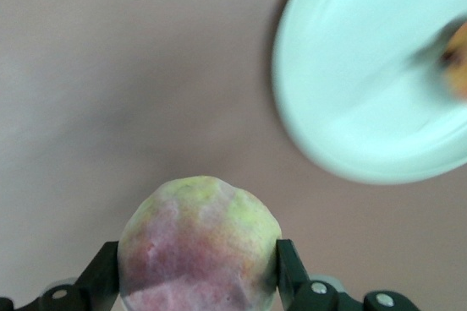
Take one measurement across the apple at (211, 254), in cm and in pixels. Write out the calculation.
True size ≈ 6.4 cm
Opposite edges: (118, 254), (275, 254)
Apparent size = 275 - 118 = 157 px
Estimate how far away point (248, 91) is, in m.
0.282
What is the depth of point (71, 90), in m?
0.281
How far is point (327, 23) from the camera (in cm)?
25.6
